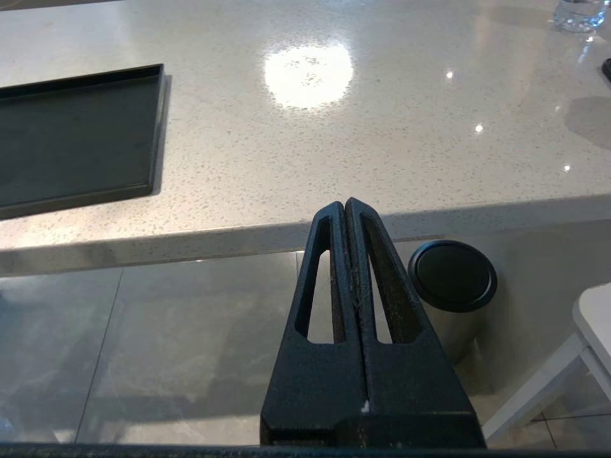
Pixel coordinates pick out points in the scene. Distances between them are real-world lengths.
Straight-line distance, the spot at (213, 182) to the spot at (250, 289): 91.3cm.
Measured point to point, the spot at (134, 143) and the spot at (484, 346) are 99.6cm apart.
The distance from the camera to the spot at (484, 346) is 107.3cm.
